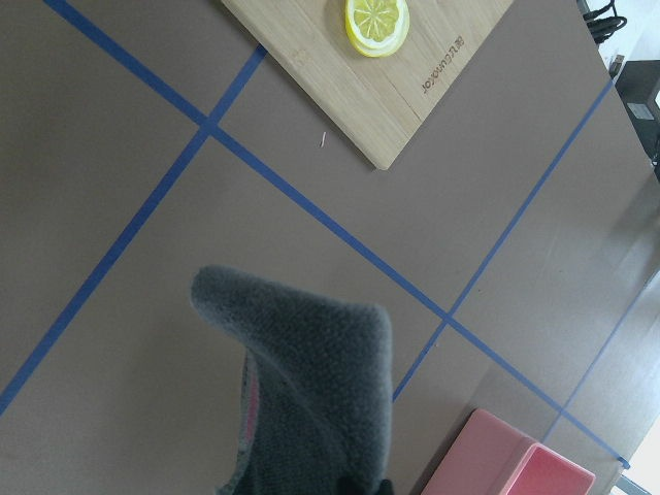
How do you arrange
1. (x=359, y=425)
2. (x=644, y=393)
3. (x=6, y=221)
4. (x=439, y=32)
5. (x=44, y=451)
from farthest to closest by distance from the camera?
(x=644, y=393) → (x=439, y=32) → (x=44, y=451) → (x=6, y=221) → (x=359, y=425)

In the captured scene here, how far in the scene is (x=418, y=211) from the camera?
1.807 ft

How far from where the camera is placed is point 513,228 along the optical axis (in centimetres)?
64.3

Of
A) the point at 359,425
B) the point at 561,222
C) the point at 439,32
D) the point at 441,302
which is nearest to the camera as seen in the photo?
the point at 359,425

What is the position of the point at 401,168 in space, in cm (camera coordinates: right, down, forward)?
(7.7, -8.9, 52.1)

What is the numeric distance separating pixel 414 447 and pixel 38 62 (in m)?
0.62

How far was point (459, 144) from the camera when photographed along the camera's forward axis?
1.809 ft

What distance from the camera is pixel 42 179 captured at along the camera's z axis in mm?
357

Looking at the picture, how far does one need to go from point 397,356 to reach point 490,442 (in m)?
0.21

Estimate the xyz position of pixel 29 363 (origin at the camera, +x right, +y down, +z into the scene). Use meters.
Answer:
(-0.245, 0.092, 0.389)

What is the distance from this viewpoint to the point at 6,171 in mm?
345

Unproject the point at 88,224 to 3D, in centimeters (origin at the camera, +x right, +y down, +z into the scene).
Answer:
(-19.3, -2.1, 38.2)

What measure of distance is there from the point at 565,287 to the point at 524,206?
7.42 inches

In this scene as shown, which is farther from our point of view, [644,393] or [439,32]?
[644,393]

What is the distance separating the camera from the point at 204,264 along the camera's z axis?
0.44 m

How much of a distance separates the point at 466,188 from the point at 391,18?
22.9 centimetres

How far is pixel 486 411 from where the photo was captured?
0.71 meters

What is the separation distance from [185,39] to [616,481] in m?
1.24

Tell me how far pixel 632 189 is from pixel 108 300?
0.77m

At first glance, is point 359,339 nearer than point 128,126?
Yes

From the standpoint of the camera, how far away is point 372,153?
48.1cm

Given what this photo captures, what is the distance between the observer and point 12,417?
0.39 m

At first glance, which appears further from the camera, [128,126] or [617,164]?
[617,164]
